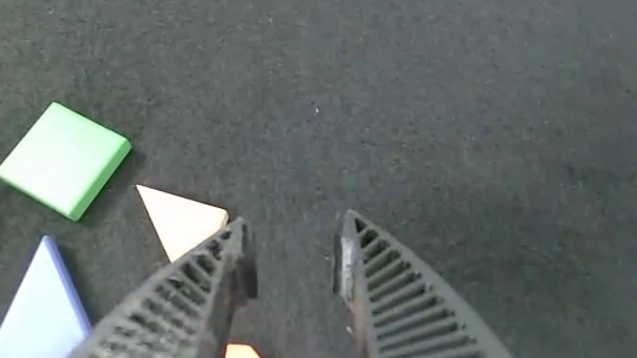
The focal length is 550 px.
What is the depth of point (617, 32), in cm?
23.4
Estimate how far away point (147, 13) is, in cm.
24.4
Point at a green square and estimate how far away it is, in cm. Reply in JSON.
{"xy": [63, 157], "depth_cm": 20.4}
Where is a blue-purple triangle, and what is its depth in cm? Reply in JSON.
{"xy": [39, 315], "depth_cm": 18.1}
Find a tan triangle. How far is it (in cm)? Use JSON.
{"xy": [184, 219], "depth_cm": 19.6}
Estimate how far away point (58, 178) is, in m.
0.20
